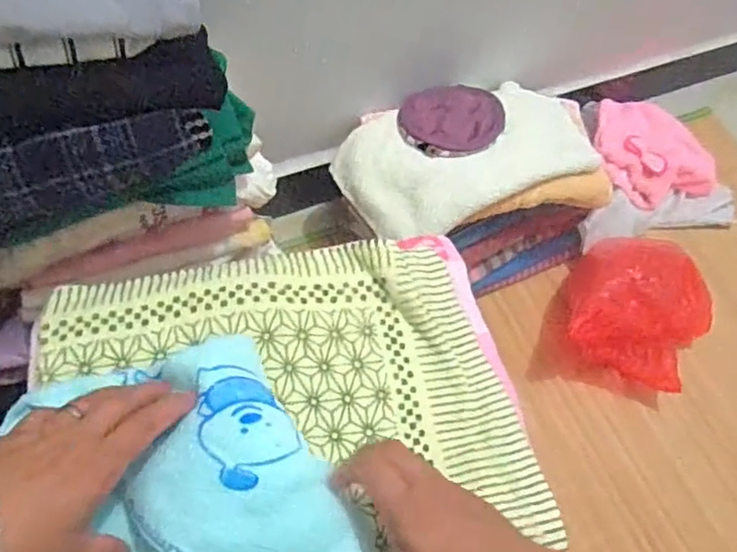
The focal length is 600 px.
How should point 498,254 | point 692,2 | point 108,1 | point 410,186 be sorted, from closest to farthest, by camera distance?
1. point 108,1
2. point 410,186
3. point 498,254
4. point 692,2

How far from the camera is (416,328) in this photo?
0.513 metres

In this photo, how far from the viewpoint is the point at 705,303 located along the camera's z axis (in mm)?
824

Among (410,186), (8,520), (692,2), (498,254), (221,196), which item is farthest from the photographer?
(692,2)

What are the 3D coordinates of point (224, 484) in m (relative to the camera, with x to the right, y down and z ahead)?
(-0.089, 0.130, 0.374)

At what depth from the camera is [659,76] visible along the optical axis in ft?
3.691

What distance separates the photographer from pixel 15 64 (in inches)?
16.57

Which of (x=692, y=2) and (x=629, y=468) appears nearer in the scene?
(x=629, y=468)

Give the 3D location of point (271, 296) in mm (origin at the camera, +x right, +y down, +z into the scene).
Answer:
(-79, 16, 493)

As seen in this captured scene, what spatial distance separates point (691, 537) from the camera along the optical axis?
735 mm

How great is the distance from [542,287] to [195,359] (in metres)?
0.625

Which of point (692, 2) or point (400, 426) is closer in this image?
point (400, 426)

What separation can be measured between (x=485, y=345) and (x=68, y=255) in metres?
0.405

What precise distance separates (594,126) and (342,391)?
0.728 meters

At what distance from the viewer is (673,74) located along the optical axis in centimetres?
115.0

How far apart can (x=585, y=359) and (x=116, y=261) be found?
2.003 ft

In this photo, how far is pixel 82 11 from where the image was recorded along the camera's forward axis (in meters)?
0.423

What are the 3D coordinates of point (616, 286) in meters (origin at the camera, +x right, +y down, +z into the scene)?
(0.323, 0.014, 0.773)

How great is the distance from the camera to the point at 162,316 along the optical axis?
0.483 metres

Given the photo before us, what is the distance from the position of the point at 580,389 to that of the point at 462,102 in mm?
426

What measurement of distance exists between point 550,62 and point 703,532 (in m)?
0.712

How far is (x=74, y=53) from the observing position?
43.2 cm

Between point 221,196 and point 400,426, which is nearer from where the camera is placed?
point 400,426
